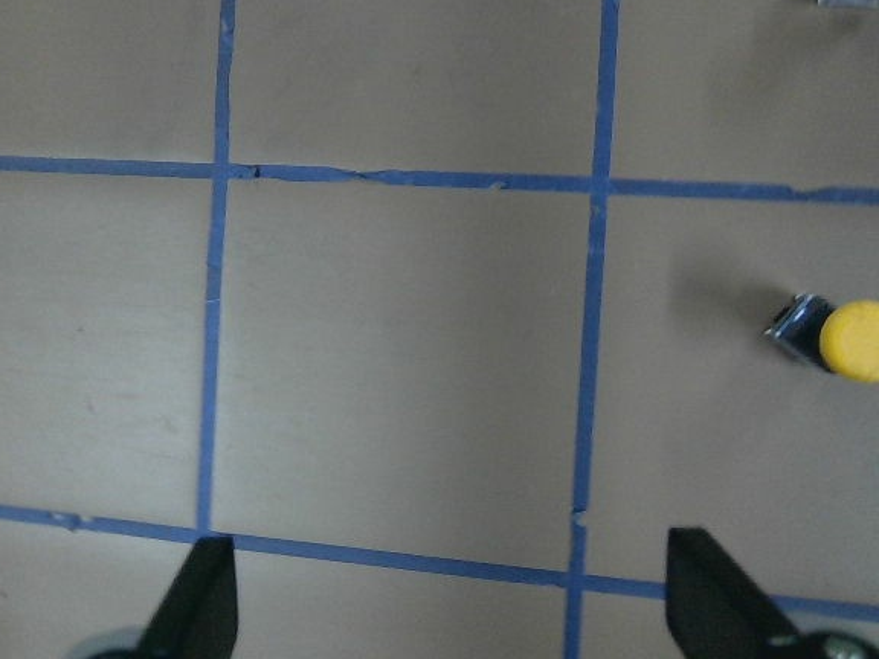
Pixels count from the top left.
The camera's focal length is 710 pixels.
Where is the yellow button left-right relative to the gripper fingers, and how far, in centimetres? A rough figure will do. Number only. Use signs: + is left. -20
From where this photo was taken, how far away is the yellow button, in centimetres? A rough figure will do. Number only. 33
